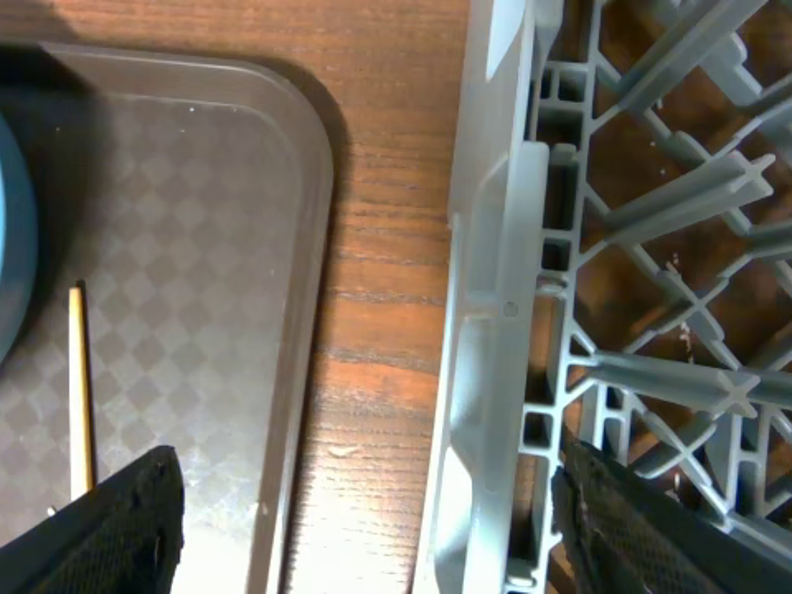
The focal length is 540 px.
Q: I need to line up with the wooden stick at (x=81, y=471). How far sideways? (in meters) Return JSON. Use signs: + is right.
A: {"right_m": -0.120}
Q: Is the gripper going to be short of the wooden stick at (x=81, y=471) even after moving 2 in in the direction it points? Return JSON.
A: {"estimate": true}
